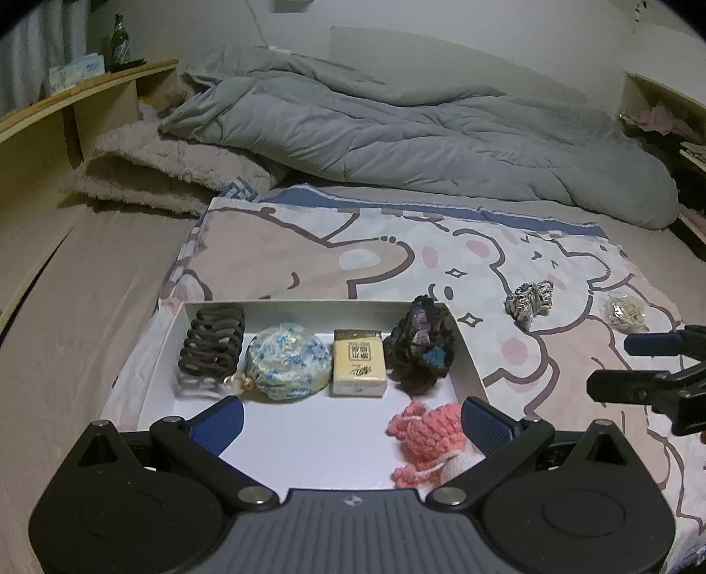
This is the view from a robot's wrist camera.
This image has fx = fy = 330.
How far into the scene is the spot at [510, 397], counting from the camera (centimetres)? Digits only. -> 34.7
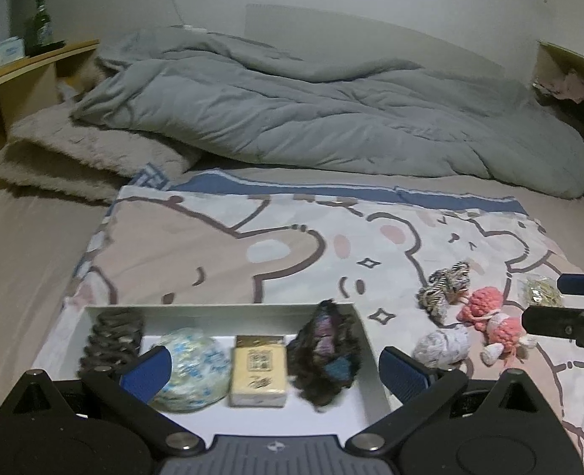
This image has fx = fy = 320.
How far into the scene is the spot at [175, 386], counting from the camera (centimetres)? Digits only. -> 25.3
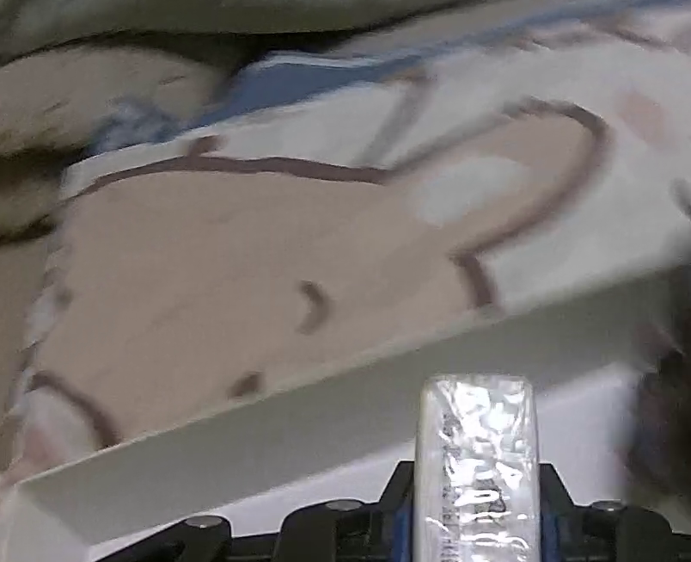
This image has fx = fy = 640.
How far into the scene is the spot at [230, 281], counting from the camera (centimetres)? Digits only. -> 35.6
